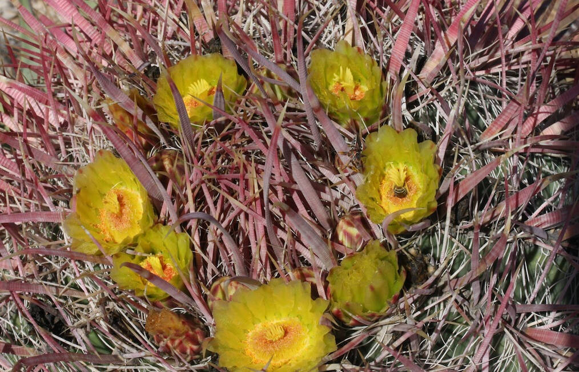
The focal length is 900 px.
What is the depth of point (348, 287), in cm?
40.2
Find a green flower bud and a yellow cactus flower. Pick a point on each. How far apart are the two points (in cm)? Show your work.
Green flower bud: pixel (365, 284), depth ≈ 39.8 cm
Yellow cactus flower: pixel (399, 177), depth ≈ 43.1 cm
Difference in the image plane ≈ 5.1 cm
Depth difference = 43.1 - 39.8 = 3.3 cm
Straight-line distance = sqrt(difference in the image plane^2 + depth difference^2) = sqrt(5.1^2 + 3.3^2) = 6.1 cm
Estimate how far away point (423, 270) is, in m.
0.417
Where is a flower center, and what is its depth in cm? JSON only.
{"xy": [276, 342], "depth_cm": 41.3}
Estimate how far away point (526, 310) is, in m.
0.421
